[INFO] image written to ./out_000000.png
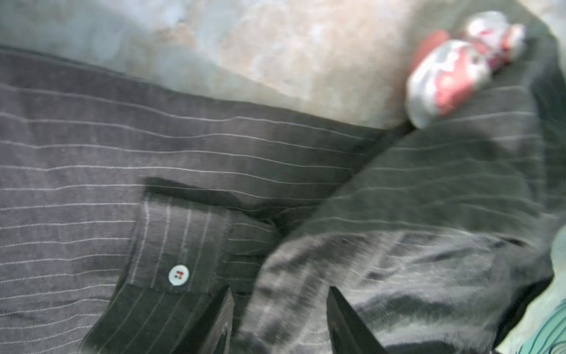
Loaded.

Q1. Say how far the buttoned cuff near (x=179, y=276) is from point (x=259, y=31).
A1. approximately 15.1 cm

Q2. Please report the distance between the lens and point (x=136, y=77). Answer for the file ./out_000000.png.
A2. approximately 9.9 cm

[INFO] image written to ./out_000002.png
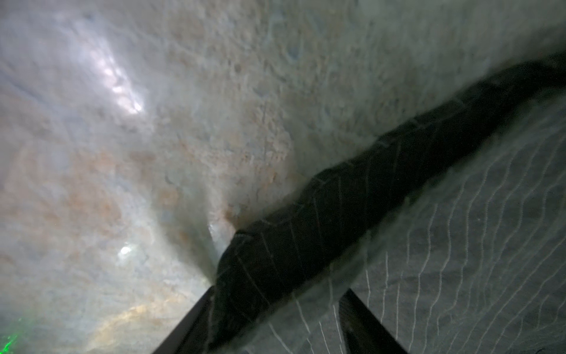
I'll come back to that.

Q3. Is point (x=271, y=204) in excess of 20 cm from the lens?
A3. no

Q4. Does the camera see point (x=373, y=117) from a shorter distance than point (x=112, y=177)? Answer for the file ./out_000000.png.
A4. no

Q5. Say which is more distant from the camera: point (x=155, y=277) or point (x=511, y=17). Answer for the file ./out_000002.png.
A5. point (x=155, y=277)

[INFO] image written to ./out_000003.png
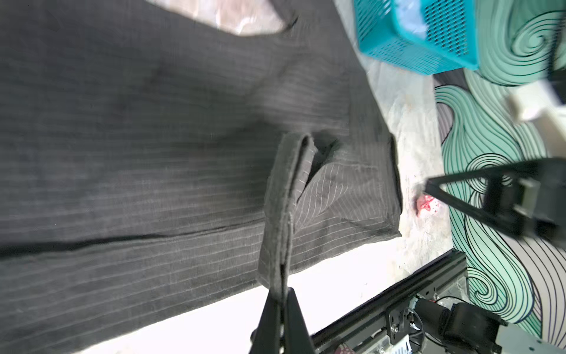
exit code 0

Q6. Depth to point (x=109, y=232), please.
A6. approximately 21.9 cm

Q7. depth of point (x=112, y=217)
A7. approximately 22.1 cm

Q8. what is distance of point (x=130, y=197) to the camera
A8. approximately 22.9 cm

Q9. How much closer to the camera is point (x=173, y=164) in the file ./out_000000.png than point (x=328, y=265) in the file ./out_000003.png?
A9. 25.0 cm

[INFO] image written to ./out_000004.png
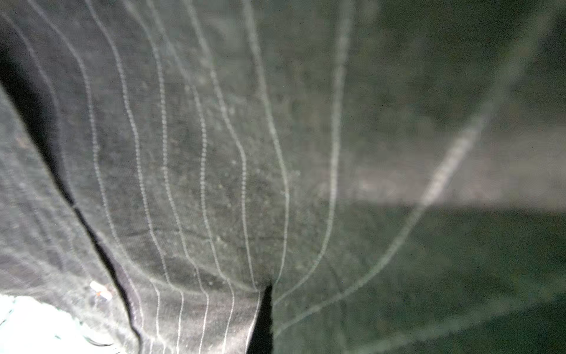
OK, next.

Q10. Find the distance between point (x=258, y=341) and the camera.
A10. approximately 6.2 cm

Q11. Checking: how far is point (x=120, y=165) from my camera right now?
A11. approximately 8.0 cm

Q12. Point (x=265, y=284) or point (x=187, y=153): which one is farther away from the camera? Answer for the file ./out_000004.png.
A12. point (x=265, y=284)

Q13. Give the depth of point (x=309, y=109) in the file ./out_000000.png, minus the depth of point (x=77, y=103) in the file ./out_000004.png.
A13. 5.6 cm

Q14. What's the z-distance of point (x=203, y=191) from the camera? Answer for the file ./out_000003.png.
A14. approximately 26.9 cm

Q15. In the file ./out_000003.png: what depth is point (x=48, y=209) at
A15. approximately 19.7 cm

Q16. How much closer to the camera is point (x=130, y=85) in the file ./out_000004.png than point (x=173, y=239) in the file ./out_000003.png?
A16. 18.3 cm

